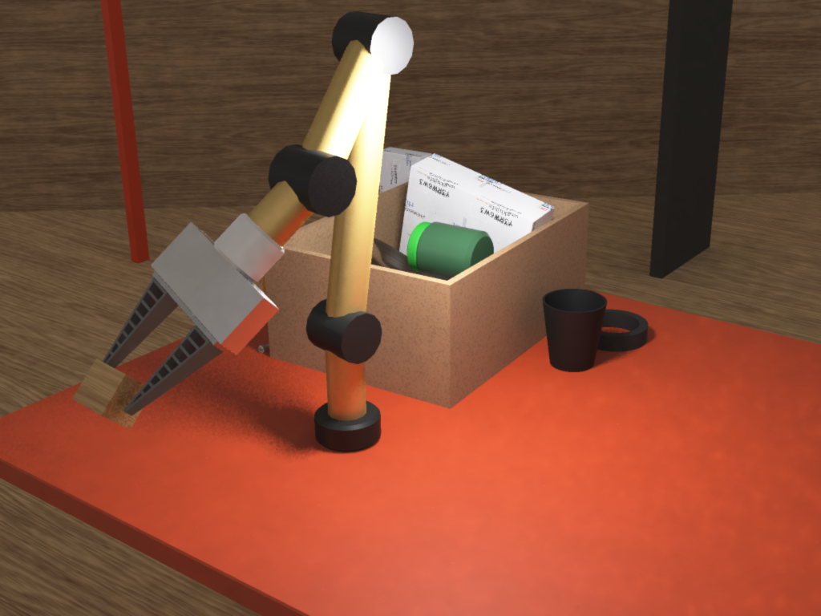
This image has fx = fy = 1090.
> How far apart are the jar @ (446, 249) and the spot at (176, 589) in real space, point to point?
approximately 1.03 m
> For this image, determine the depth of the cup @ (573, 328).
approximately 1.45 m
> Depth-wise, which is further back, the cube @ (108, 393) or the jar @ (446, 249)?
the jar
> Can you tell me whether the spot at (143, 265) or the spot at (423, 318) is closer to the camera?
the spot at (423, 318)
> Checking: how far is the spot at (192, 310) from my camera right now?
approximately 1.07 m
